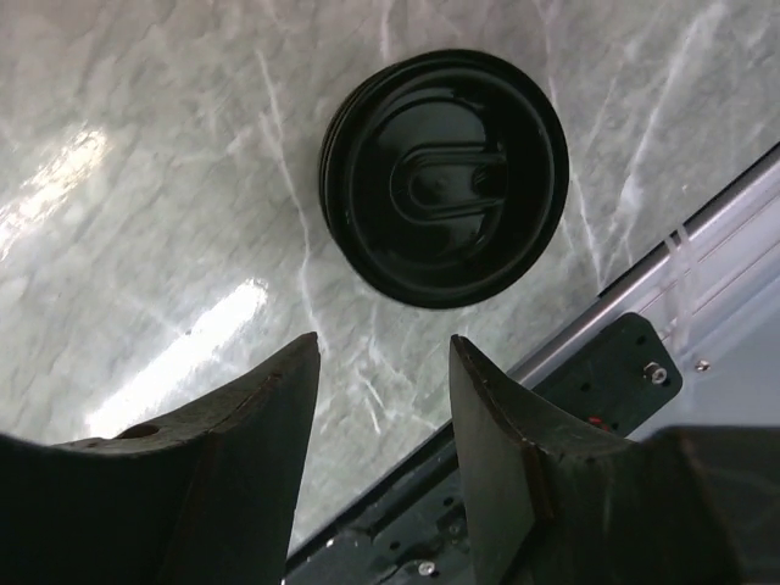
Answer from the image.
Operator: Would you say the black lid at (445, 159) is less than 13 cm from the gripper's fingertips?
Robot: Yep
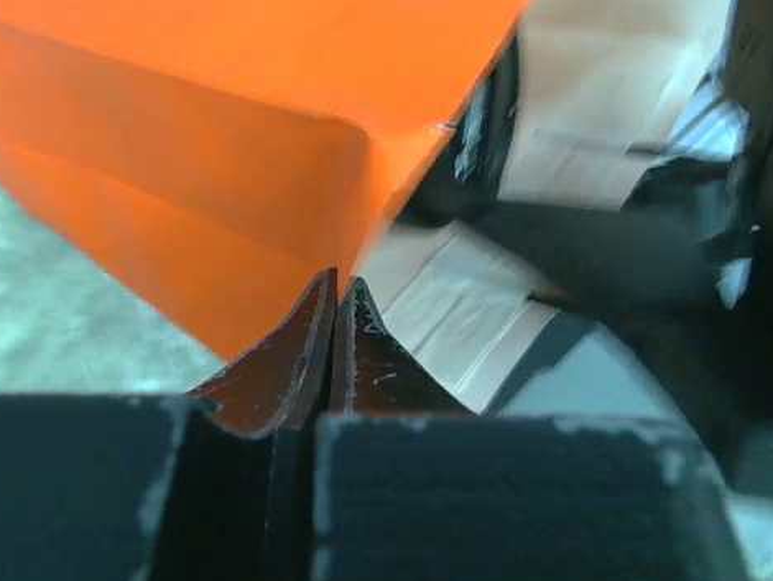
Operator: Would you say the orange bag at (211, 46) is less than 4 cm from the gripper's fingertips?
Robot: Nope
